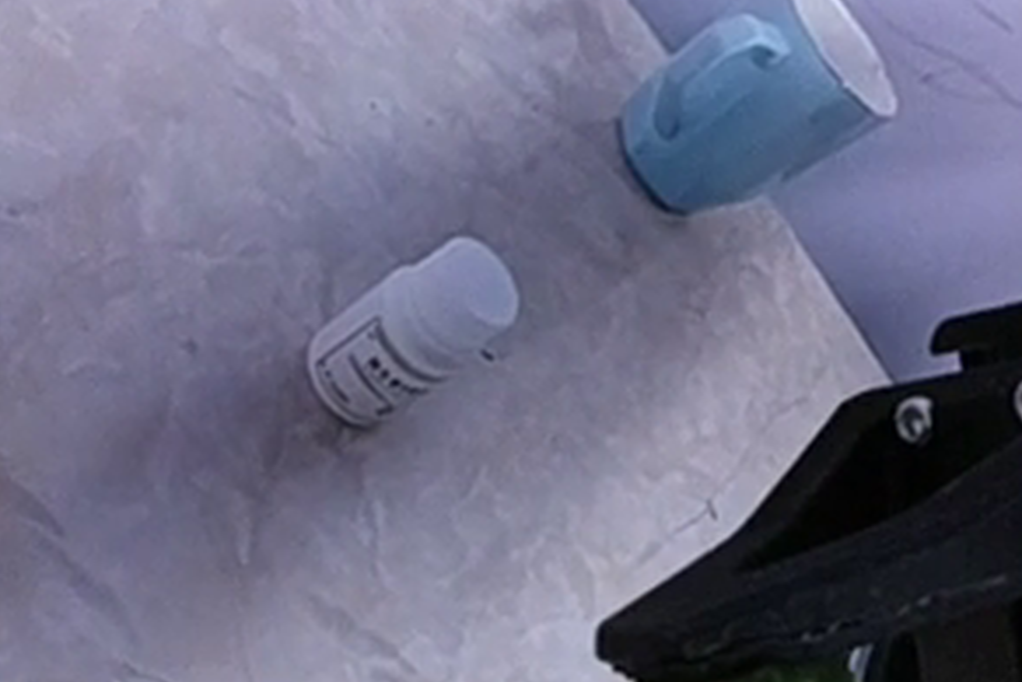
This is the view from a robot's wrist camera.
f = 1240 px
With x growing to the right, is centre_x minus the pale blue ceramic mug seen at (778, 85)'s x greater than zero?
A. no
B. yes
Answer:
A.
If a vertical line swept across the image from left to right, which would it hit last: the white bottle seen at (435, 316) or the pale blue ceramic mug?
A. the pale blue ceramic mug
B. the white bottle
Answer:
A.
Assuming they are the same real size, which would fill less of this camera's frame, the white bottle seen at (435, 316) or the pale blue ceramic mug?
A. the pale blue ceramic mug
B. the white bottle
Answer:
A.
